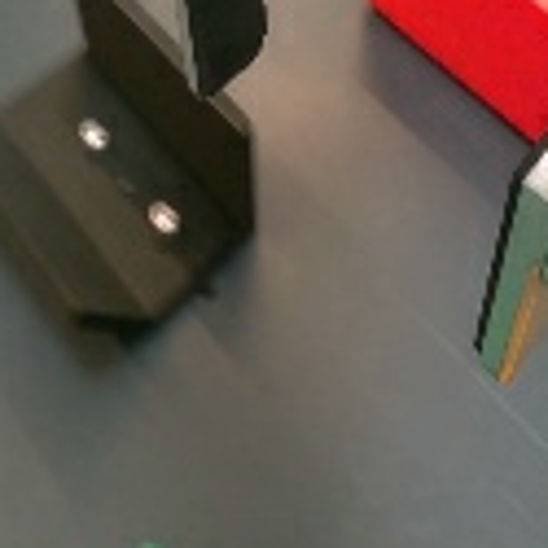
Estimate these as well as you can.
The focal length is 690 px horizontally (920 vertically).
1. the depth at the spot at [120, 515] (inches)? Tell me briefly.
The spot at [120, 515] is at a depth of 9.7 inches.
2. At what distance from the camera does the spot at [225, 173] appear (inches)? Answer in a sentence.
In camera coordinates, the spot at [225, 173] has a depth of 11.2 inches.
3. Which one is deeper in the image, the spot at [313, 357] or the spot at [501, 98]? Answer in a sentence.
Between the spot at [501, 98] and the spot at [313, 357], the more distant from the lens is the spot at [501, 98].
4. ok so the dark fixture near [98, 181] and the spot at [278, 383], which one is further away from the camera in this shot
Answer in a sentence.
Seen from the camera, of the dark fixture near [98, 181] and the spot at [278, 383] the further one is the dark fixture near [98, 181].
